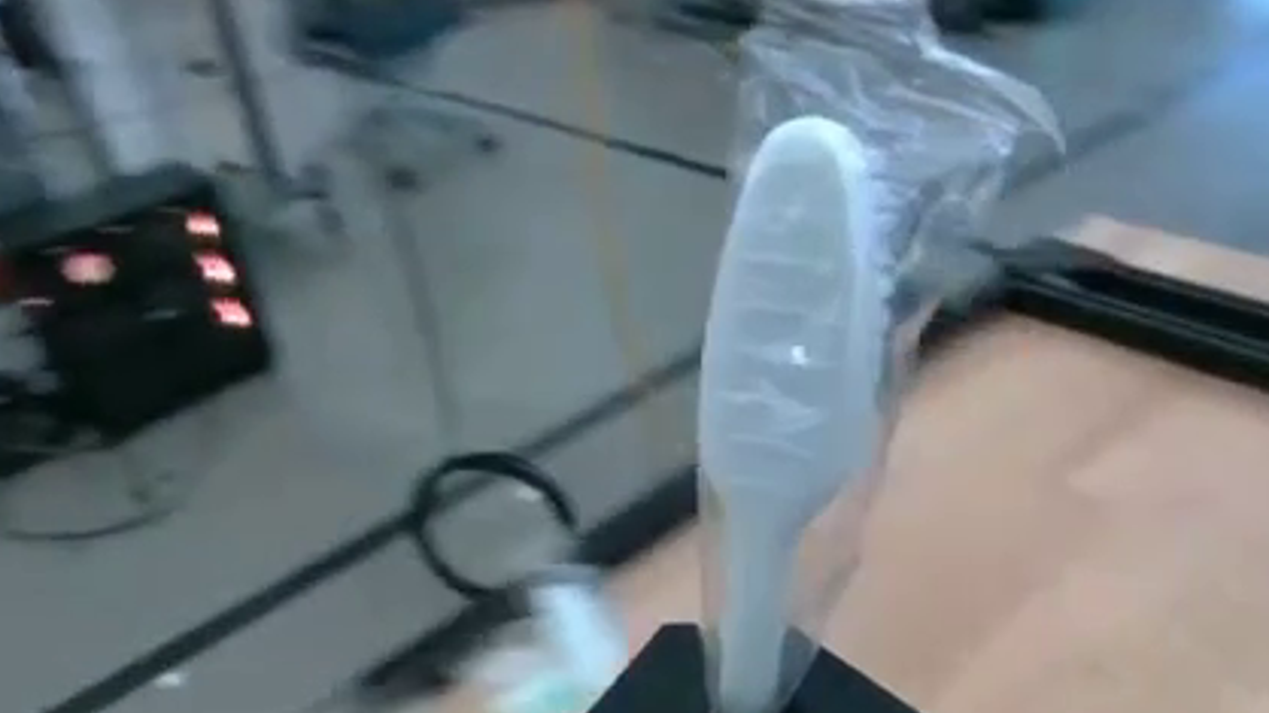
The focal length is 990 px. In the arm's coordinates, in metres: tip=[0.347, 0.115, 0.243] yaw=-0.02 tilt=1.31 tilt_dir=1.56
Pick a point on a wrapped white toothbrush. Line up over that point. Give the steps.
Wrapped white toothbrush: at (778, 295)
Spot straight below the gripper: (727, 660)
Error right in the picture ~ 0.004 m
Error up in the picture ~ -0.002 m
Picture right, in the arm's axes = (cos(yaw), sin(yaw)) = (cos(-0.02), sin(-0.02)) = (1.000, -0.020)
Picture up, in the arm's axes = (-sin(yaw), cos(yaw)) = (0.020, 1.000)
Move = error right * picture right + error up * picture up = 0.004 * (1.000, -0.020) + (-0.002) * (0.020, 1.000) = (0.004, -0.002) m
Target = tip + move = (0.347, 0.115) + (0.004, -0.002) = (0.351, 0.113) m
Length of the move = sqrt(0.004**2 + (-0.002)**2) = 0.004 m
Lined up before the move (within 0.02 m)? 0.004 < 0.02, so yes
